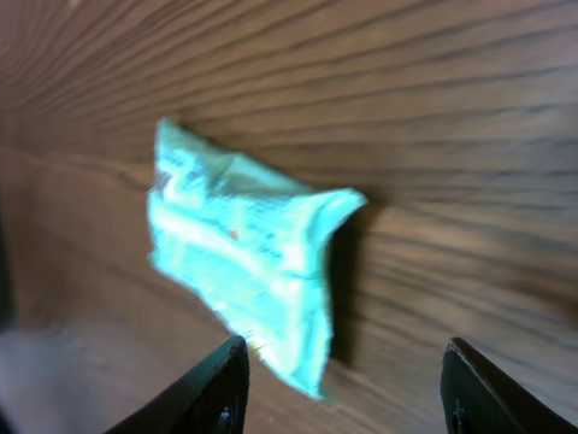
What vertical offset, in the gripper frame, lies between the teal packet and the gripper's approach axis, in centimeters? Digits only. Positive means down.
-0.7
